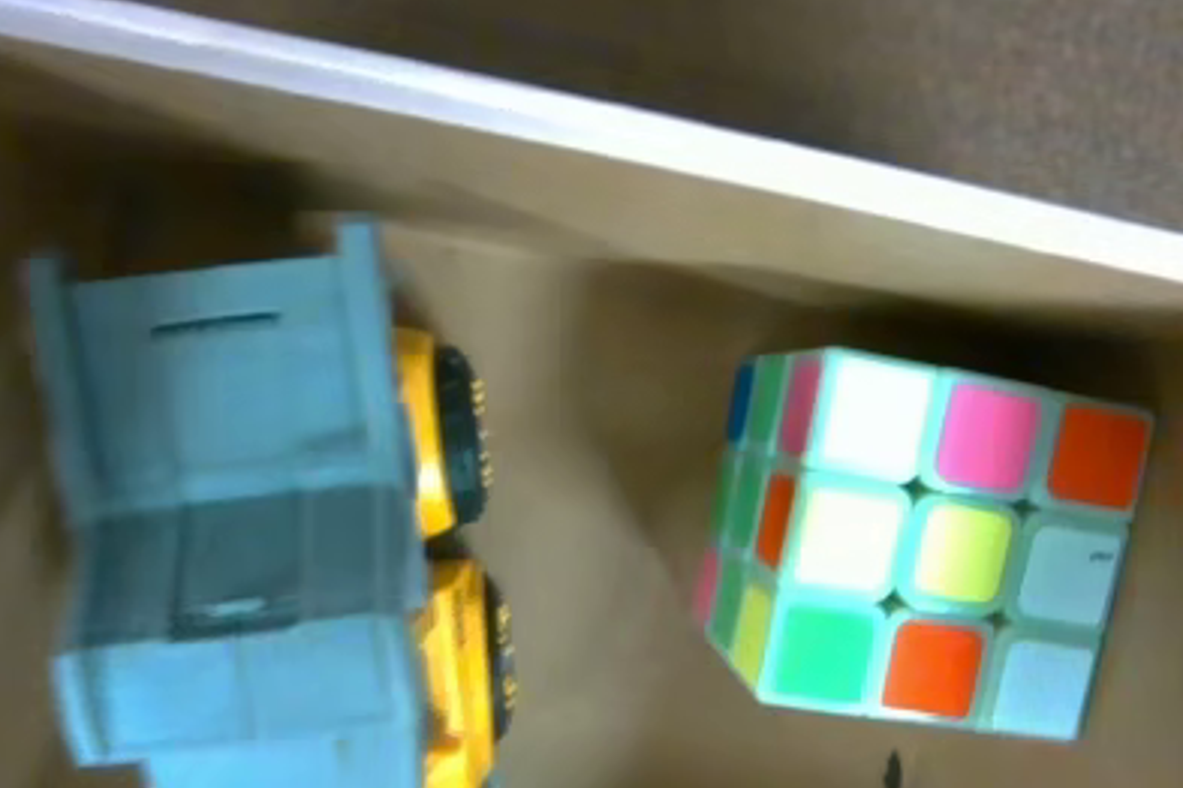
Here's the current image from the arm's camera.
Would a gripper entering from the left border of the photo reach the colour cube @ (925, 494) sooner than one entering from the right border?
No.
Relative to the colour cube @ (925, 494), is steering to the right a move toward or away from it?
Toward.
